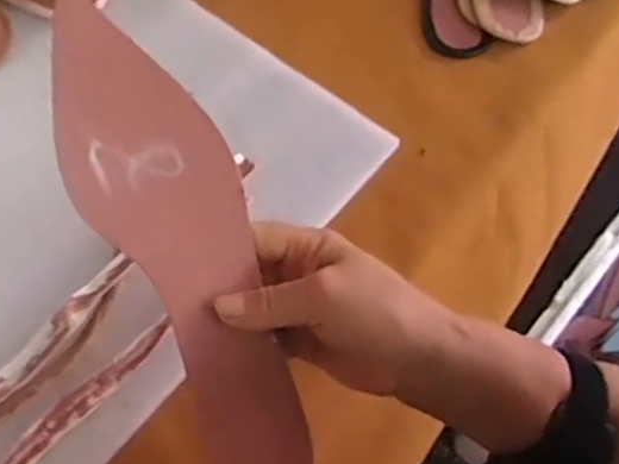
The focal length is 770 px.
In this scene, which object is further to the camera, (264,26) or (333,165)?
(264,26)

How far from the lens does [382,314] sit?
0.357 meters

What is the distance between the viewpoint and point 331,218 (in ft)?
1.687

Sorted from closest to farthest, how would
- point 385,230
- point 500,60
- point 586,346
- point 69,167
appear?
point 69,167
point 385,230
point 500,60
point 586,346

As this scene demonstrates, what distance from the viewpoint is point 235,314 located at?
1.203 feet

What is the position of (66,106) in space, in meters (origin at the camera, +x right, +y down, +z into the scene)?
(-0.111, -0.058, 0.354)

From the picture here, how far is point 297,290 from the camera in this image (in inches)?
14.15

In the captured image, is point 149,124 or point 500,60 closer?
point 149,124

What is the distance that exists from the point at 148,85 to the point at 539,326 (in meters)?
0.691

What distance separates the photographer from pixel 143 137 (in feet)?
1.202

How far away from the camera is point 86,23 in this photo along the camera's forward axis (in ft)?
1.165

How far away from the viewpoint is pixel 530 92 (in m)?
0.567

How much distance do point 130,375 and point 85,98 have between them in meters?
0.177

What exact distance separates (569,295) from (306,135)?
543mm

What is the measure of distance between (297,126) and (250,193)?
61 millimetres

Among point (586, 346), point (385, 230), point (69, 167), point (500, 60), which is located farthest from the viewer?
point (586, 346)

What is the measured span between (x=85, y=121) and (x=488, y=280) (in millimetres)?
344

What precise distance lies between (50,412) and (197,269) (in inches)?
5.67

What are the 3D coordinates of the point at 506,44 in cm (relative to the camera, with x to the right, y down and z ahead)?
(14.9, -14.2, 57.8)

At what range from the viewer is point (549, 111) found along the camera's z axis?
22.20 inches

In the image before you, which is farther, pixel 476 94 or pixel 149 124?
pixel 476 94

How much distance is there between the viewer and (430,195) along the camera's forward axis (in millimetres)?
526

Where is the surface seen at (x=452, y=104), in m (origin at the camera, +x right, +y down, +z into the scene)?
(0.104, -0.093, 0.558)
